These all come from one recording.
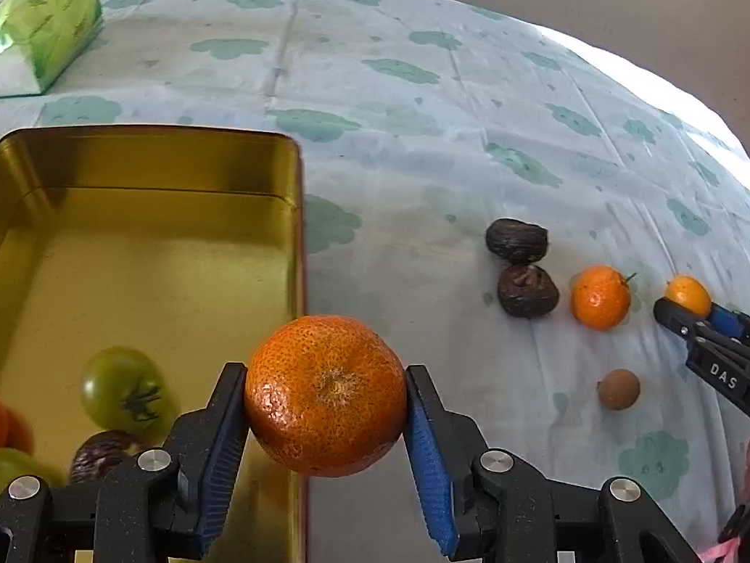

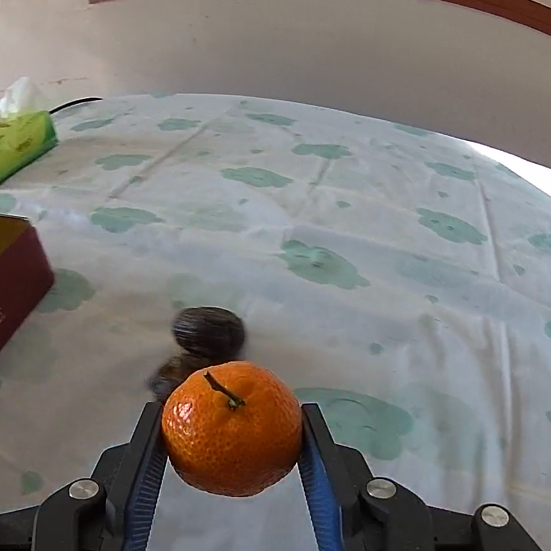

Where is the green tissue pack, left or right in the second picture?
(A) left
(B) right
(A) left
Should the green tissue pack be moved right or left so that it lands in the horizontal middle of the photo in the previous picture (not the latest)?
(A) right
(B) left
(A) right
